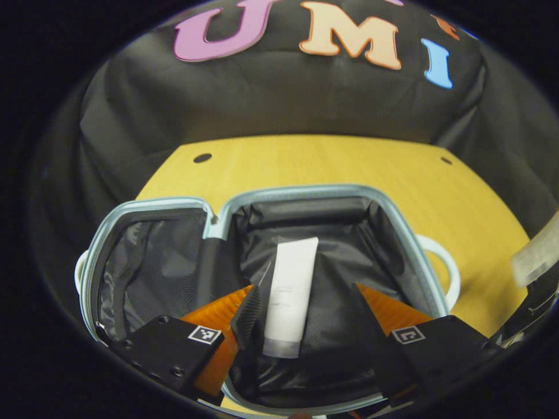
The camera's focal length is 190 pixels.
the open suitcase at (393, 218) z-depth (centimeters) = 19.5
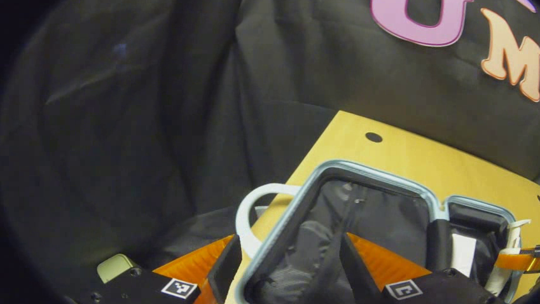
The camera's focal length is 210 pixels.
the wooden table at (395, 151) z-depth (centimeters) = 48.9
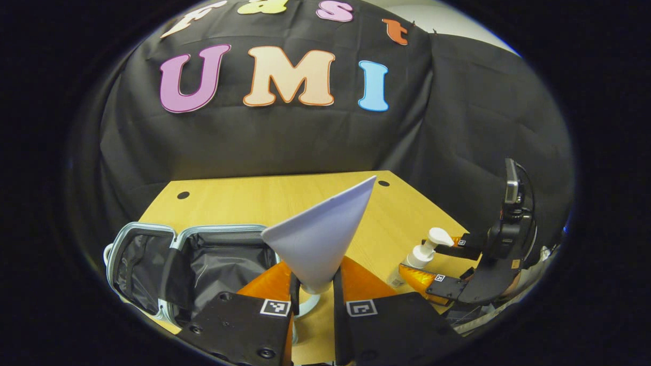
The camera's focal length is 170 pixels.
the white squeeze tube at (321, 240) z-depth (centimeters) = 8.0
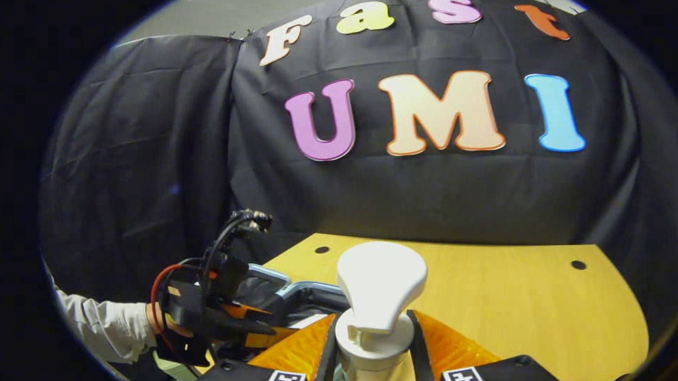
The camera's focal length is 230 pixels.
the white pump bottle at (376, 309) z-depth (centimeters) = 7.9
